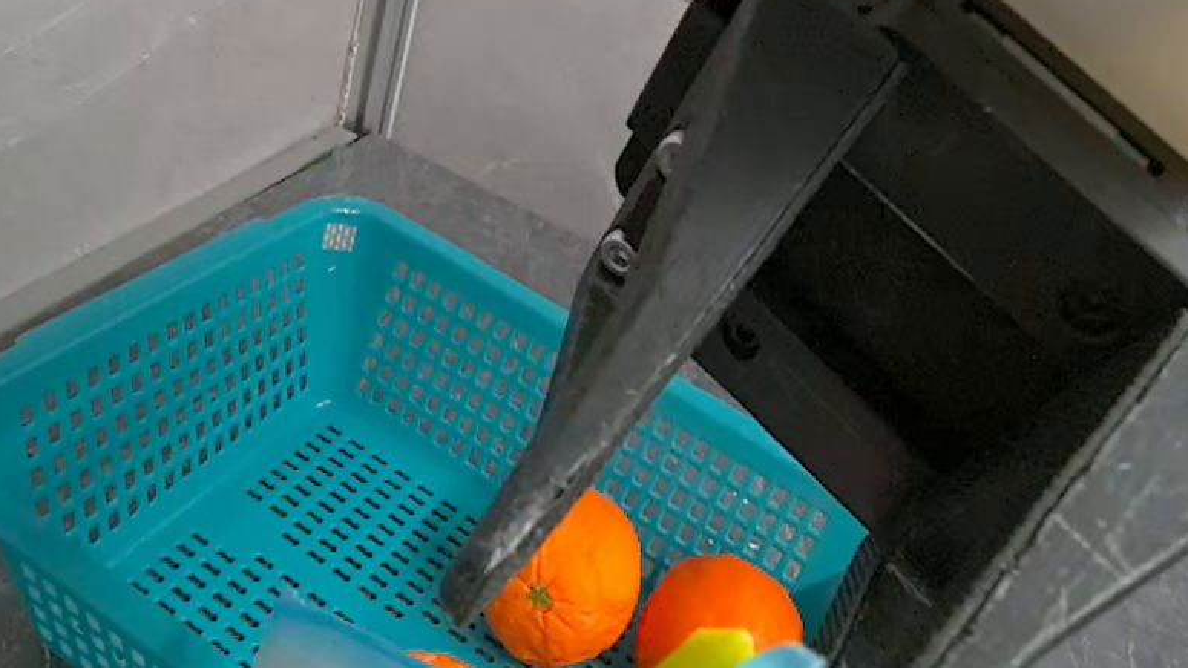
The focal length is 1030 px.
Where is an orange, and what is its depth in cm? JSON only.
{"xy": [566, 604], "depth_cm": 44.0}
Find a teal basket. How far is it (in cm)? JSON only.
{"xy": [259, 432], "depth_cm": 52.9}
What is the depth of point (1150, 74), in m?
0.133
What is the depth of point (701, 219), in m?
0.123
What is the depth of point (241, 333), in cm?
49.9
